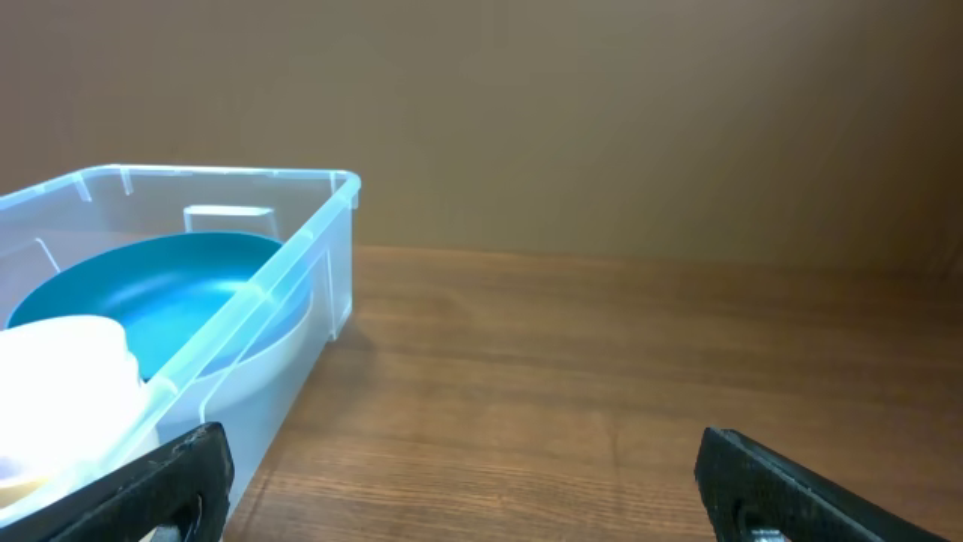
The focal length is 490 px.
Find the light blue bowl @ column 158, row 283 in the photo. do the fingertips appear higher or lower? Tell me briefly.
In the photo, the fingertips appear lower than the light blue bowl @ column 158, row 283.

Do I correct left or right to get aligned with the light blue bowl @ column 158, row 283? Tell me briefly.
Left for the light blue bowl.

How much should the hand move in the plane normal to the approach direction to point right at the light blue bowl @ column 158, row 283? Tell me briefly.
Move 287 millimeters left and 120 millimeters down.

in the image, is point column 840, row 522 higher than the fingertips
No.

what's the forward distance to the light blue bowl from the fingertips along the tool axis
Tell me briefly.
Roughly 315 millimeters.

